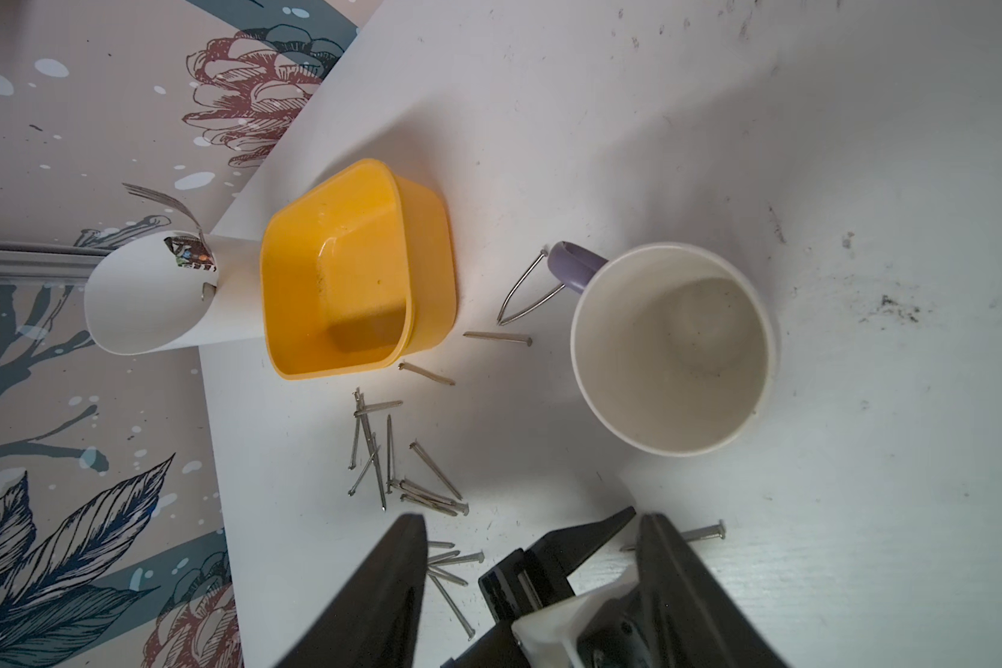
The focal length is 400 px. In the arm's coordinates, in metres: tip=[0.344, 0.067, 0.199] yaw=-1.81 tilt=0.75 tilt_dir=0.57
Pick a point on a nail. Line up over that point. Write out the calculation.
Nail: pixel (474, 334)
Where the gripper would land: (653, 437)
Offset right in the picture ≈ -0.186 m
Offset up in the picture ≈ 0.033 m
Picture right, in the arm's axes = (cos(yaw), sin(yaw)) = (cos(-1.81), sin(-1.81)) = (-0.237, -0.972)
Picture up, in the arm's axes = (-sin(yaw), cos(yaw)) = (0.972, -0.237)
Move = offset right × picture right + offset up × picture up = -0.186 × (-0.237, -0.972) + 0.033 × (0.972, -0.237) = (0.076, 0.173) m
Goal = tip + move = (0.344, 0.067) + (0.076, 0.173) = (0.420, 0.240) m
Length of the move = √(0.076² + 0.173²) = 0.189 m
Lined up to begin with (within 0.02 m)? 0.189 ≥ 0.02, so no
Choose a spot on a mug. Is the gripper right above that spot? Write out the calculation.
Mug: pixel (674, 339)
Where the gripper would land: (653, 437)
Offset right in the picture ≈ -0.014 m (measured parallel to the ground, though from here the point appears right of the landing spot)
Offset up in the picture ≈ 0.035 m
Picture right, in the arm's axes = (cos(yaw), sin(yaw)) = (cos(-1.81), sin(-1.81)) = (-0.237, -0.972)
Picture up, in the arm's axes = (-sin(yaw), cos(yaw)) = (0.972, -0.237)
Move = offset right × picture right + offset up × picture up = -0.014 × (-0.237, -0.972) + 0.035 × (0.972, -0.237) = (0.037, 0.005) m
Goal = tip + move = (0.344, 0.067) + (0.037, 0.005) = (0.381, 0.072) m
Length of the move = √(0.037² + 0.005²) = 0.037 m
Lined up (within 0.02 m)? 0.037 ≥ 0.02, so no
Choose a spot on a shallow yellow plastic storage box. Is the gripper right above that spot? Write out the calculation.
Shallow yellow plastic storage box: pixel (358, 279)
Where the gripper would land: (653, 437)
Offset right in the picture ≈ -0.355 m
Offset up in the picture ≈ 0.084 m
Picture right, in the arm's axes = (cos(yaw), sin(yaw)) = (cos(-1.81), sin(-1.81)) = (-0.237, -0.972)
Picture up, in the arm's axes = (-sin(yaw), cos(yaw)) = (0.972, -0.237)
Move = offset right × picture right + offset up × picture up = -0.355 × (-0.237, -0.972) + 0.084 × (0.972, -0.237) = (0.166, 0.325) m
Goal = tip + move = (0.344, 0.067) + (0.166, 0.325) = (0.510, 0.392) m
Length of the move = √(0.166² + 0.325²) = 0.365 m
Lined up (within 0.02 m)? 0.365 ≥ 0.02, so no
